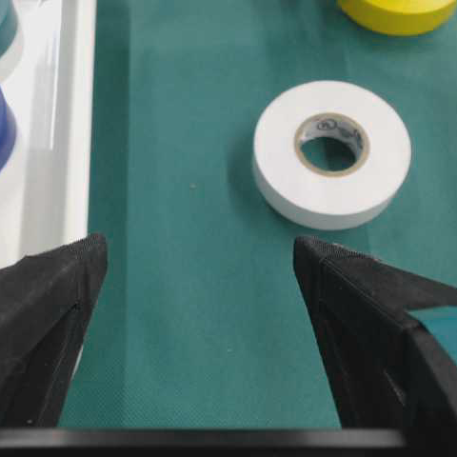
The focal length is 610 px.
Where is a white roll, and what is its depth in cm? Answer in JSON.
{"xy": [315, 197], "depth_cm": 28.4}
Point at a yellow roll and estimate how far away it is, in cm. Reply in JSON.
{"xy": [385, 16], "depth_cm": 33.4}
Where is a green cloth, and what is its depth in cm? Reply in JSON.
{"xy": [201, 340], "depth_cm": 27.7}
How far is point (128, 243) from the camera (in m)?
0.297
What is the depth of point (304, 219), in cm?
29.1
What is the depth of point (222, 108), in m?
0.329
